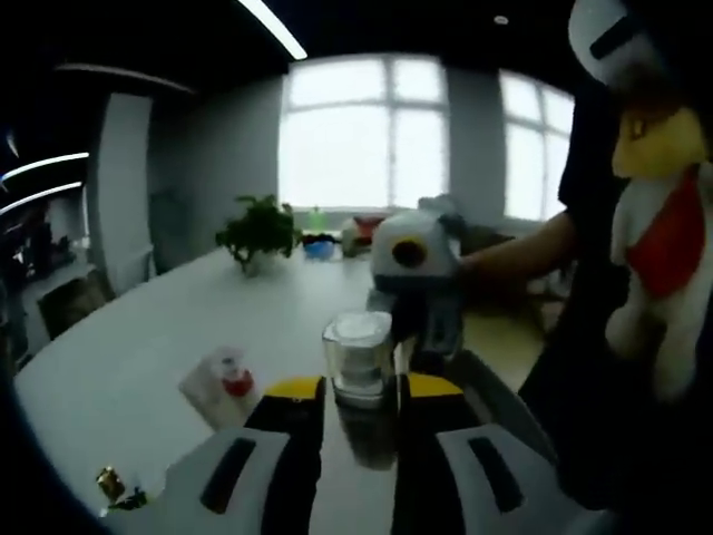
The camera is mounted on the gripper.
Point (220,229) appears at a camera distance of 2.58 m.
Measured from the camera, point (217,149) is 2.27 m away.
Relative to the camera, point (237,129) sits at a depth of 2.19 m.
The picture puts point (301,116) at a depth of 2.14 m.
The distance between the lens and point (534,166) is 2.01 m.
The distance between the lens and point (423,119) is 2.05 m.
